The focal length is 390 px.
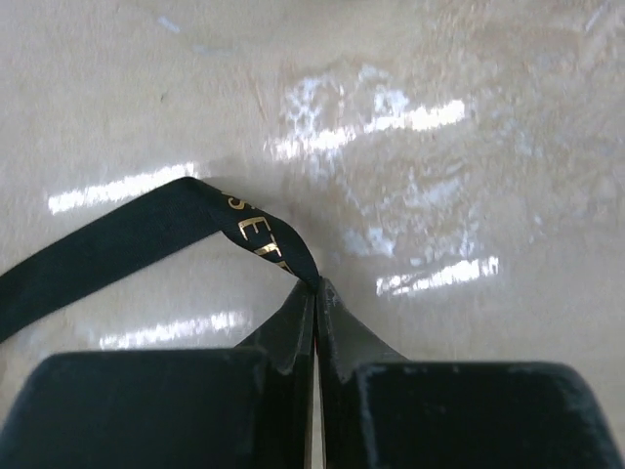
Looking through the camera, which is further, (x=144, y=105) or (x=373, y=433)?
(x=144, y=105)

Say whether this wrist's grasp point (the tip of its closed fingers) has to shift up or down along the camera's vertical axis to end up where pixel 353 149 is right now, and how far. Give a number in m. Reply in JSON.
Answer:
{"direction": "up", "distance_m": 0.053}

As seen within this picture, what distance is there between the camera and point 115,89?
0.15 metres

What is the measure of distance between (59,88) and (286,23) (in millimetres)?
91

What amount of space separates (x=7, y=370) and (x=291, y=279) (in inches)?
5.12

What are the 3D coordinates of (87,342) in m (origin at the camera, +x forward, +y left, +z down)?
(0.162, 0.099, 0.043)

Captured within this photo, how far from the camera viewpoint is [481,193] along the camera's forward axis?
151 millimetres

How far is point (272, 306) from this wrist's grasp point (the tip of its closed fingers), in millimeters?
22

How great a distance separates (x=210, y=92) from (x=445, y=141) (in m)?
0.09

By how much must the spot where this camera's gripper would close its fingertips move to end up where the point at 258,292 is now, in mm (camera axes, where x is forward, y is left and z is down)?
(8, 24, 3)

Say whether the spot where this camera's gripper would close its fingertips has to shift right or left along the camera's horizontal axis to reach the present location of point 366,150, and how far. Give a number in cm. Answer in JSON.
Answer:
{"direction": "right", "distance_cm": 1.9}

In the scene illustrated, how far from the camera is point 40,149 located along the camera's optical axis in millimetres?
150

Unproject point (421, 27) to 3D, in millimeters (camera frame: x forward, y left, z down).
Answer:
(142, -38, -79)

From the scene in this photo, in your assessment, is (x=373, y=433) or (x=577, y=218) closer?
(x=373, y=433)

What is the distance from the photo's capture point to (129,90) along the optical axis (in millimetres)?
147

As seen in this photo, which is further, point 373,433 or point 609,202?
point 609,202

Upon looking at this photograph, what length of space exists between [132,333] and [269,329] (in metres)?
0.10

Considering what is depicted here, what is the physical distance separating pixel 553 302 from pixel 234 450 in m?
0.16

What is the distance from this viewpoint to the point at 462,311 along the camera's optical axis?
15.8 centimetres

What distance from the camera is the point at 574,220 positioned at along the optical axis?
0.15m

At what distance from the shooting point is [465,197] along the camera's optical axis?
15.1 centimetres

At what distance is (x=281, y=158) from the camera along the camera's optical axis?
0.15 m

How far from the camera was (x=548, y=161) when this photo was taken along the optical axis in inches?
5.85

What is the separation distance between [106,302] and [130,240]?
0.097 ft

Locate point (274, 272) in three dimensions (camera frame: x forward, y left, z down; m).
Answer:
(0.156, 0.018, 0.013)
